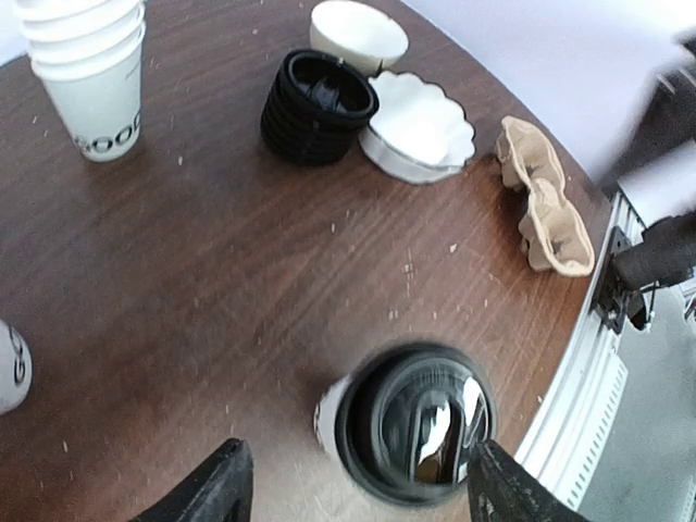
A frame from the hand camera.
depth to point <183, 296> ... 10.0 inches.
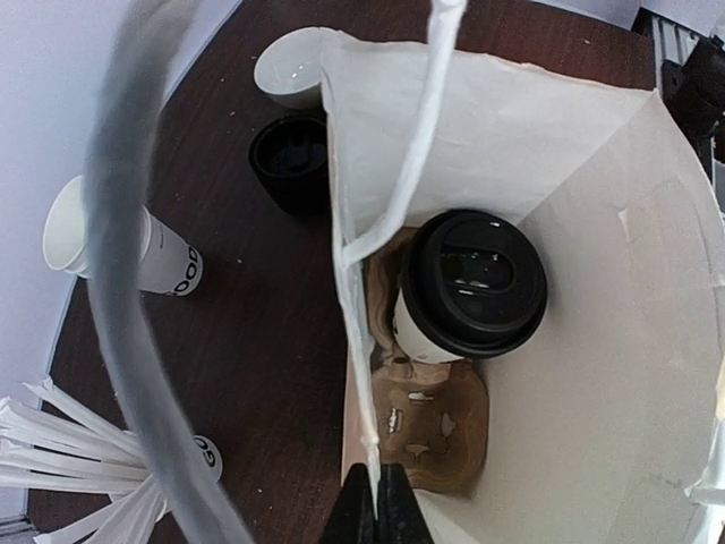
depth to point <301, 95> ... 15.2 inches.
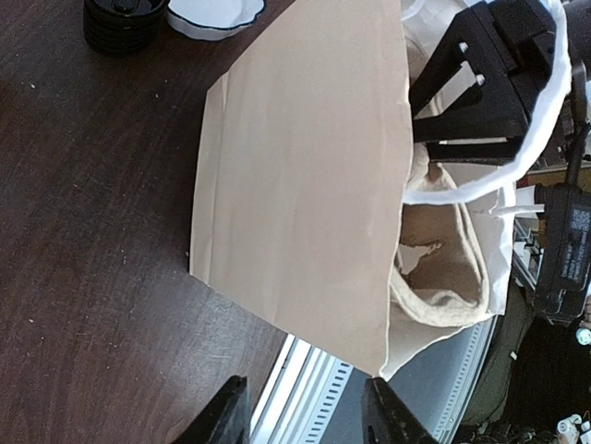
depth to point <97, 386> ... 10.3 inches.
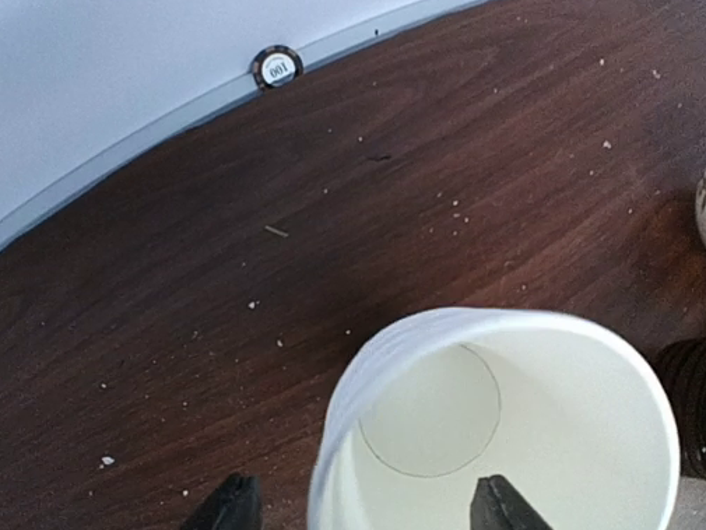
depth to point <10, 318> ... 10.8 inches.
